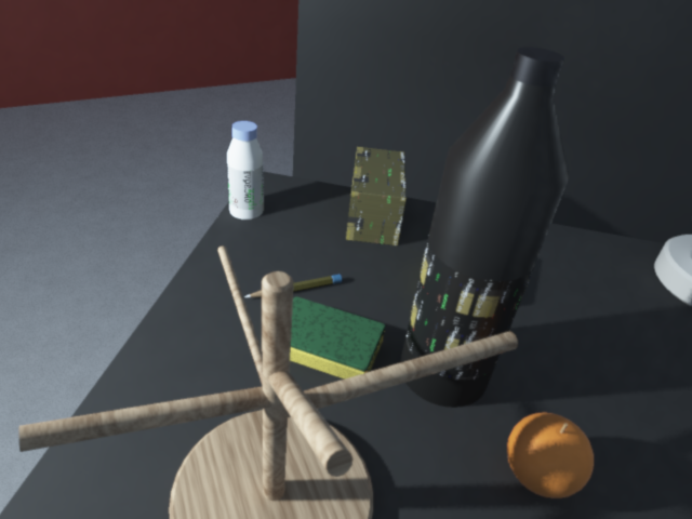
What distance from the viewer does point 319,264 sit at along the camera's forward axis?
658 mm

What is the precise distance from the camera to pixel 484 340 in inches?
15.96

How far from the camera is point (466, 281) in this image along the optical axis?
417 millimetres

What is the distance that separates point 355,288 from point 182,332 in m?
0.200

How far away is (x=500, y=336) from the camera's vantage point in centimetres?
40.8

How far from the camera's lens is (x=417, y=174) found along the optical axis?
43.15 inches

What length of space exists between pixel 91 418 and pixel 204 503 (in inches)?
5.80

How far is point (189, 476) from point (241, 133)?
0.400 metres

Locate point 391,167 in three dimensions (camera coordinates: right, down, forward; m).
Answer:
(0.061, -0.124, 0.721)

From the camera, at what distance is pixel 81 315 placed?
1616 millimetres

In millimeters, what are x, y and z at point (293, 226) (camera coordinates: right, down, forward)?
(-70, -44, 717)

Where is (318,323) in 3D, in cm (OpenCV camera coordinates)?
(-2.8, 6.5, 54.2)

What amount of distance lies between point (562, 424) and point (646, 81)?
728 millimetres

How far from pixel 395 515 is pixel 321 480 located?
63 mm

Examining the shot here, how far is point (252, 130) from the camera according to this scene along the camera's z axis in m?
0.656

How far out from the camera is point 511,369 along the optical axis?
1.810ft

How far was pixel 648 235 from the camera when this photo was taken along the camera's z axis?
3.530 feet

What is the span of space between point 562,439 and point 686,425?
0.185 meters
